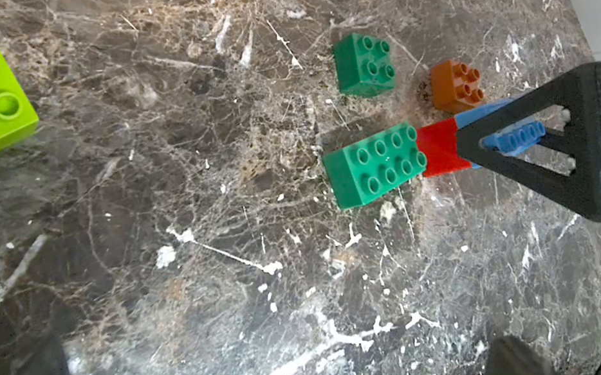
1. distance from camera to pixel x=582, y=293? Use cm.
42.1
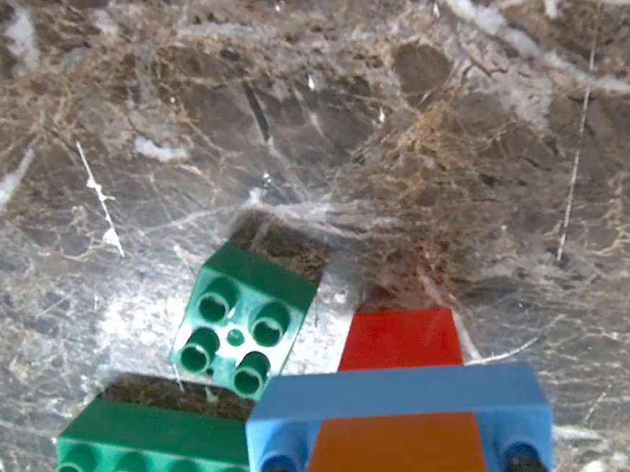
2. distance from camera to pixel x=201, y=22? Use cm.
14.3
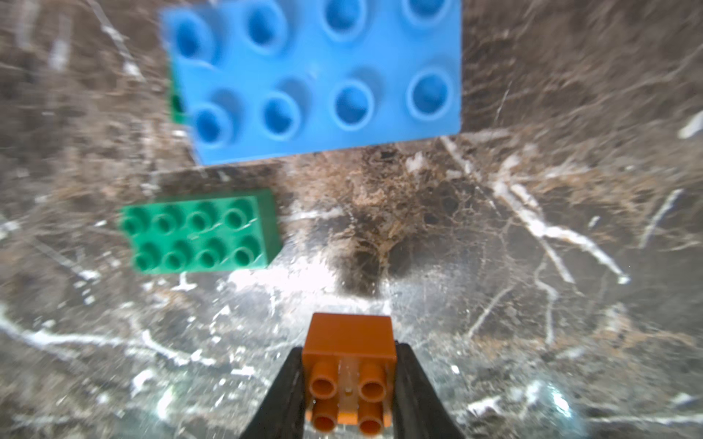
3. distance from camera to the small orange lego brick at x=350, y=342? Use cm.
8.7
